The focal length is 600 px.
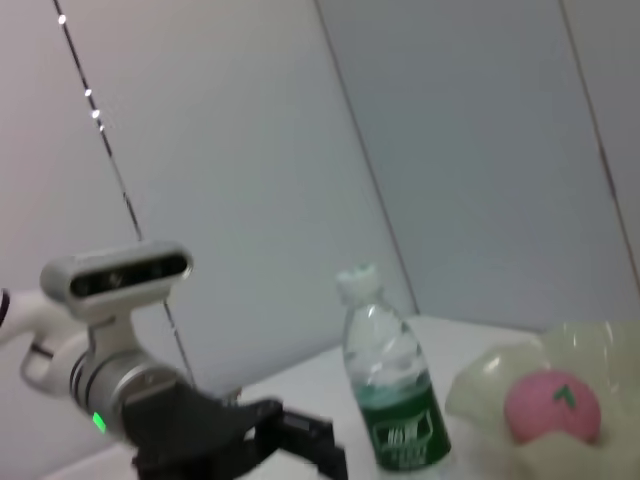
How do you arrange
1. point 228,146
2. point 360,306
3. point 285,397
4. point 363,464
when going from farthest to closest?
1. point 228,146
2. point 285,397
3. point 363,464
4. point 360,306

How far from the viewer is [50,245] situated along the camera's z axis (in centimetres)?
79.5

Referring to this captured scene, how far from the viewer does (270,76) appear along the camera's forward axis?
0.90m

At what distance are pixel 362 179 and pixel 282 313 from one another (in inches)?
9.44

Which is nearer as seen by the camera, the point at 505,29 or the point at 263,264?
the point at 505,29

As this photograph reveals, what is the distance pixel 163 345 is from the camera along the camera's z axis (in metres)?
0.84

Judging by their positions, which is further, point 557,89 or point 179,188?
point 179,188

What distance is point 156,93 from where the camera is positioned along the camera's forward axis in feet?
2.79

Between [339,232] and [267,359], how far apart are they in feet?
0.72

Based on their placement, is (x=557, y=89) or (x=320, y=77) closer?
(x=557, y=89)

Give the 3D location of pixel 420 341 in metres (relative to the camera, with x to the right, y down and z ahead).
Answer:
(0.126, 0.135, 0.816)

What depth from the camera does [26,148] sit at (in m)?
0.79

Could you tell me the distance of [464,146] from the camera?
2.385ft

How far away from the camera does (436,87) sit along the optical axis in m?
0.74

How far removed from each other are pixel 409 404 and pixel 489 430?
62 millimetres

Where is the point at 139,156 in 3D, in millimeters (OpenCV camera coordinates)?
(-260, -118, 844)

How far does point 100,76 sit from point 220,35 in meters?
0.18

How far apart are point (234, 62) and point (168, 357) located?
0.43 meters

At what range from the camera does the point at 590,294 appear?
629mm

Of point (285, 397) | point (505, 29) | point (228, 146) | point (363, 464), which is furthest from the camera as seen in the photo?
point (228, 146)

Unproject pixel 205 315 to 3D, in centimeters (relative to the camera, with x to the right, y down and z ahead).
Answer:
(-17.3, 10.6, 86.6)

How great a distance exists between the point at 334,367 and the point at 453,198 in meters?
0.27

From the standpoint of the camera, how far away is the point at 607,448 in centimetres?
44.3
